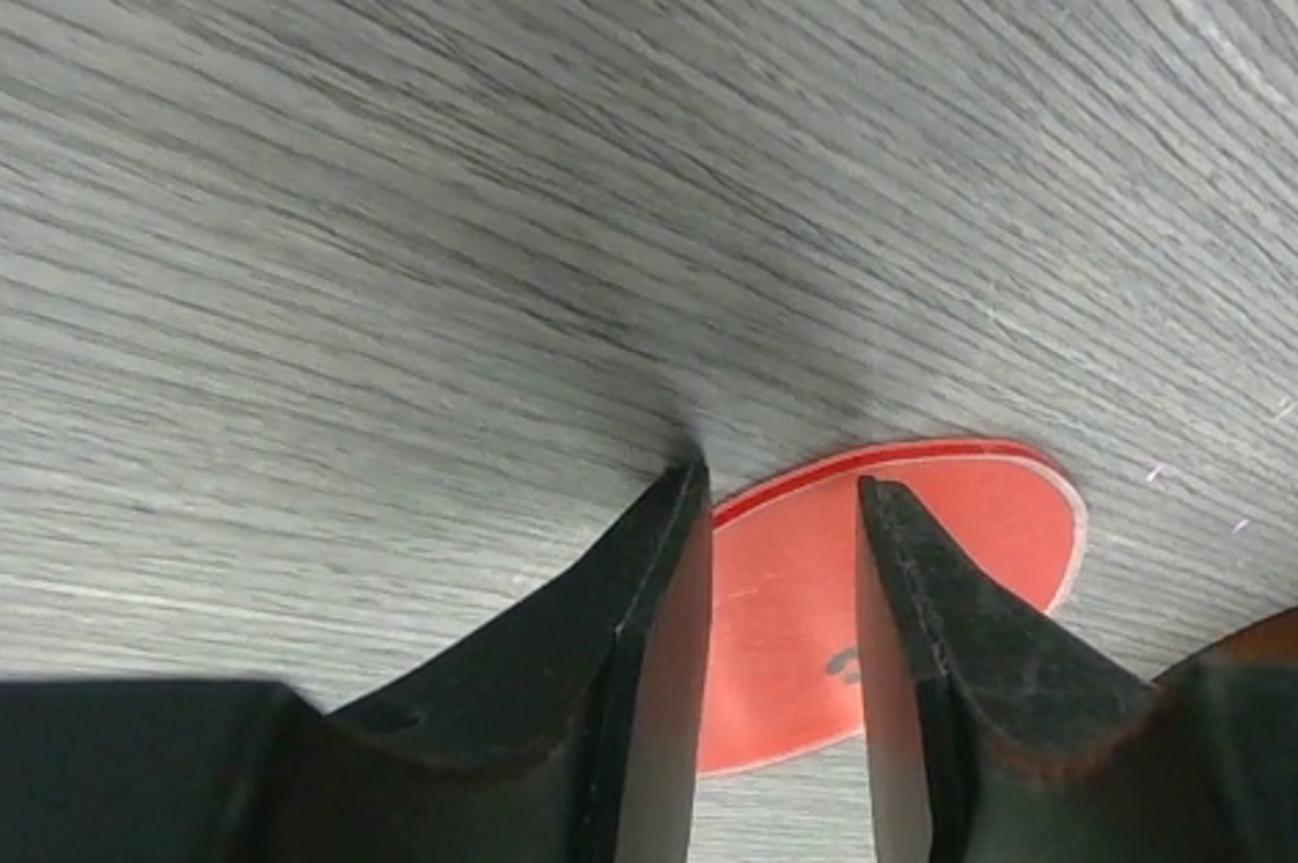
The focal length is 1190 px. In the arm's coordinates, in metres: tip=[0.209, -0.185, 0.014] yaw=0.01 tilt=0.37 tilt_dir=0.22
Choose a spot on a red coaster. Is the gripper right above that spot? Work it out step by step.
Red coaster: at (996, 490)
Going straight down, the gripper lands at: (762, 474)
Error right in the picture: about 0.034 m
Error up in the picture: about -0.016 m
Picture right, in the arm's axes = (cos(yaw), sin(yaw)) = (cos(0.01), sin(0.01)) = (1.000, 0.010)
Picture up, in the arm's axes = (-sin(yaw), cos(yaw)) = (-0.010, 1.000)
Move = error right * picture right + error up * picture up = 0.034 * (1.000, 0.010) + (-0.016) * (-0.010, 1.000) = (0.034, -0.016) m
New position = tip + move = (0.209, -0.185) + (0.034, -0.016) = (0.243, -0.201) m
Distance to move = sqrt(0.034^2 + (-0.016)^2) = 0.038 m
Lined up (within 0.02 m)? 0.038 >= 0.02, so no
